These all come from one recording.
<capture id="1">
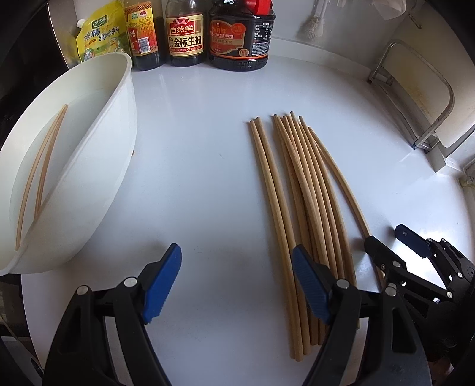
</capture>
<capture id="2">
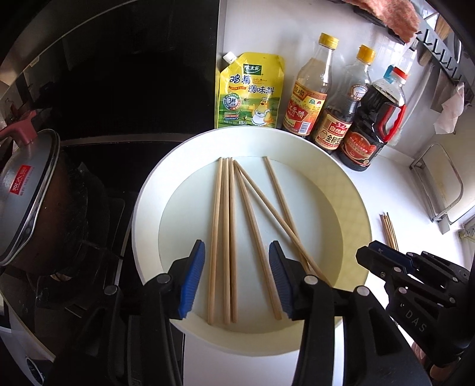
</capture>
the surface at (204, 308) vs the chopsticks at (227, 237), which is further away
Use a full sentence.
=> Of the surface at (204, 308) and the chopsticks at (227, 237), the one sitting further away is the chopsticks at (227, 237).
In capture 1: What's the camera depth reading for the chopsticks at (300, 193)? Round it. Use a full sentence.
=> The photo places the chopsticks at (300, 193) at a depth of 16 cm.
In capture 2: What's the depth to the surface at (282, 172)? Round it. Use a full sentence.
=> The surface at (282, 172) is at a depth of 29 cm.
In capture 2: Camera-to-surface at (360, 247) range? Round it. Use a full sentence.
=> The distance from the camera to the surface at (360, 247) is 20 cm.
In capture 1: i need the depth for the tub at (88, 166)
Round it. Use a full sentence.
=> The depth of the tub at (88, 166) is 8 cm.
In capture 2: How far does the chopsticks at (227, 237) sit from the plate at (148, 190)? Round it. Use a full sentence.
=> Taking depth into account, the plate at (148, 190) and the chopsticks at (227, 237) are 11 cm apart.
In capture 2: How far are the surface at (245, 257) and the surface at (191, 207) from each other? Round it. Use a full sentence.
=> The 3D distance between the surface at (245, 257) and the surface at (191, 207) comes to 10 cm.
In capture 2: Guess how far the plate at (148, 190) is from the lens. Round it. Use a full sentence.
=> Measured from the camera, the plate at (148, 190) is 19 cm away.
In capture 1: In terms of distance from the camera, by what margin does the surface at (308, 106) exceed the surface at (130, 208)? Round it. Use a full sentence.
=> The distance from the camera to the surface at (308, 106) exceeds that to the surface at (130, 208) by 7 cm.
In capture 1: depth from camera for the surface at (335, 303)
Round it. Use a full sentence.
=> The surface at (335, 303) appears at a camera distance of 7 cm.
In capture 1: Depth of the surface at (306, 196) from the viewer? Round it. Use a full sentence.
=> The camera is separated from the surface at (306, 196) by 15 cm.
